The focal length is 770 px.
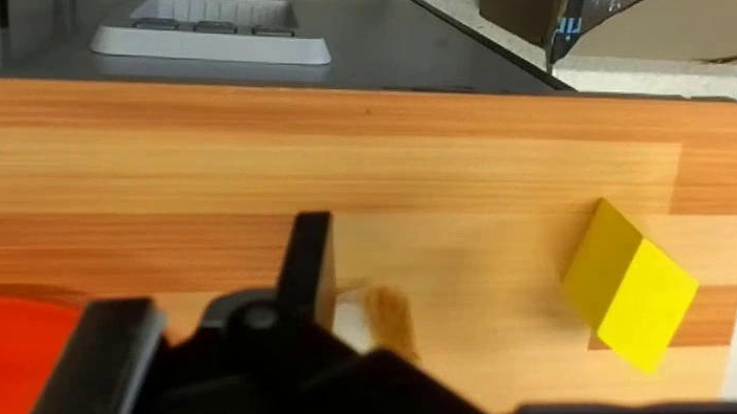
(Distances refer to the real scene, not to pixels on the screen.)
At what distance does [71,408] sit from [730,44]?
61.3 centimetres

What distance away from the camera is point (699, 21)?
537mm

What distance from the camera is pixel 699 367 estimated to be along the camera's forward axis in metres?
0.33

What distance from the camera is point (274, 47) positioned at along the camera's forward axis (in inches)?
14.97

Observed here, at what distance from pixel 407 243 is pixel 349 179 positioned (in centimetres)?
3.4

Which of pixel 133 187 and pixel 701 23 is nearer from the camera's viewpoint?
pixel 133 187

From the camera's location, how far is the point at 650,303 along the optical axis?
0.25 m

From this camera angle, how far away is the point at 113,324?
0.11 m

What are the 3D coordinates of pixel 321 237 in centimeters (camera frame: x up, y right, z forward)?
(-0.5, -0.8, 14.2)

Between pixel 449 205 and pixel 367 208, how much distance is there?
31mm

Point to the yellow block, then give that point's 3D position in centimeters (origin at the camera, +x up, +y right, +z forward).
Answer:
(631, 288), at (-2.7, 8.6, 24.8)

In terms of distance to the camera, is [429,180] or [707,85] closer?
[429,180]

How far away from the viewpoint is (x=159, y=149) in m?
0.27

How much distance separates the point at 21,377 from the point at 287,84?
0.14 m

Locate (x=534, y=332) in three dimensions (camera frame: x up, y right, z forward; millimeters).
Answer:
(-50, 67, 310)

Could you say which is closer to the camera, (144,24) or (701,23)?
(144,24)

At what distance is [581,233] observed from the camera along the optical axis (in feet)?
0.97

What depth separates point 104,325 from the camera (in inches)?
4.30
